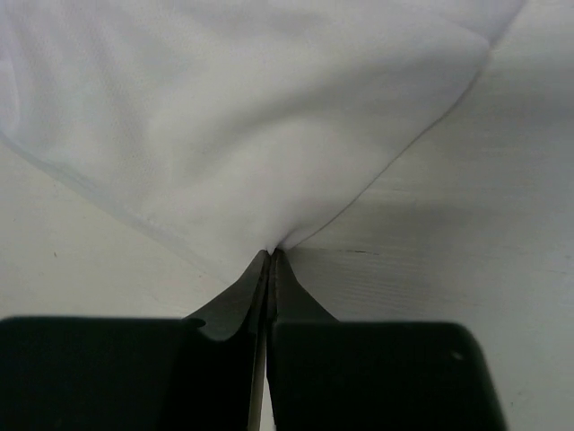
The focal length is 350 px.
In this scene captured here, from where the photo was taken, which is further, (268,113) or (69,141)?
(69,141)

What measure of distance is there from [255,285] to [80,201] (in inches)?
4.79

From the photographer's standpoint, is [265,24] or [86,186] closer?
[265,24]

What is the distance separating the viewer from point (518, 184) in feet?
0.354

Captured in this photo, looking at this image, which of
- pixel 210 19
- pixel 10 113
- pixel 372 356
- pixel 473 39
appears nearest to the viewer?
pixel 372 356

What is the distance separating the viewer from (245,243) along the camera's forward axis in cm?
15.1

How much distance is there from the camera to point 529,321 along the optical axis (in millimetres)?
125

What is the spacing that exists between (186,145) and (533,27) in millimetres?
118

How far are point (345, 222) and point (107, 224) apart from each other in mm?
119

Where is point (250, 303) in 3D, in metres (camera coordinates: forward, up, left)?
(0.089, -0.021, 0.009)

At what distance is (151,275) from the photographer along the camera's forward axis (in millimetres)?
179

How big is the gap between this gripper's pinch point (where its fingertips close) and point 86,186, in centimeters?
9.8

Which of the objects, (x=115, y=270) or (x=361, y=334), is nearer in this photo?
(x=361, y=334)

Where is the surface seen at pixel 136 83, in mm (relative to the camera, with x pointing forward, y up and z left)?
(136, 54, 59)

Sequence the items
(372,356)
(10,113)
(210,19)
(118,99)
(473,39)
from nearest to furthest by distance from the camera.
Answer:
(372,356) < (473,39) < (210,19) < (118,99) < (10,113)

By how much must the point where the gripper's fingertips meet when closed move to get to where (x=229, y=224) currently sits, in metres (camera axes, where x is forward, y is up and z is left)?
(0.000, 0.015, 0.018)

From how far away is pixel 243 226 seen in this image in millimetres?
148

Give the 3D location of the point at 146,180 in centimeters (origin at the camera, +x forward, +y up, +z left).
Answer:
(15.5, 1.8, 6.2)

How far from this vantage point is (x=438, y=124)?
10.8 cm

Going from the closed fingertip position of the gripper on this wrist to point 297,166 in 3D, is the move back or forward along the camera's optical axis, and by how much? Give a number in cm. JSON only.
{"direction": "back", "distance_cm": 2.0}

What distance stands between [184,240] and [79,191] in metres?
0.060

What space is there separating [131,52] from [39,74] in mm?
50

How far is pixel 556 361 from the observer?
0.420 feet

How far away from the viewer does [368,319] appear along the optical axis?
147mm

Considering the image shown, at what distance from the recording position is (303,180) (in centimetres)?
13.1

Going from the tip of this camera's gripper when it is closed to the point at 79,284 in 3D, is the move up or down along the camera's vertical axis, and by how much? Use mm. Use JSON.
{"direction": "down", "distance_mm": 20}

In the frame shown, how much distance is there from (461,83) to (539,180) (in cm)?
3.8
